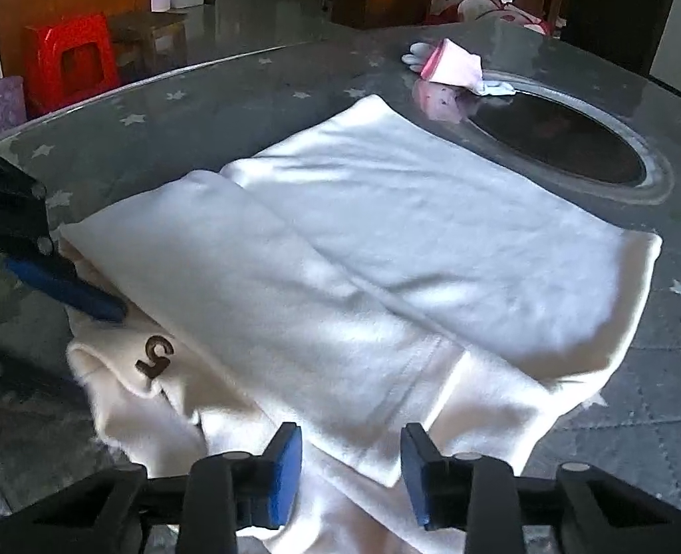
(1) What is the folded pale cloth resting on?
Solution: It is resting on a dark table covering with a star pattern.
(2) Pick the nearer of the surface at (480,363) and the cream garment located at (383,267).
Solution: The surface at (480,363) is nearer the lens.
(3) What's the depth to the surface at (367,297)? Round it.
Solution: Maybe 24 cm.
(4) Does the camera see the surface at (5,507) at a greater distance than the surface at (441,107)? Answer yes or no.
Solution: No.
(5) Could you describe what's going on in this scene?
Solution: A pale, soft garment lies partly folded on a dark table decorated with star shapes, with black and blue gripper jaws close to it. Behind it on the table is a round dark panel with something pink and white at its edge. Stools can be seen in the room beyond.
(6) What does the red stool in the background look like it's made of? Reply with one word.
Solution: Plastic
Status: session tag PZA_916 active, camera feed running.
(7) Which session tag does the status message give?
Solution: PZA_916
(8) Quick one: depth of the surface at (586,453)? Round it.
Solution: About 20 cm from the camera.
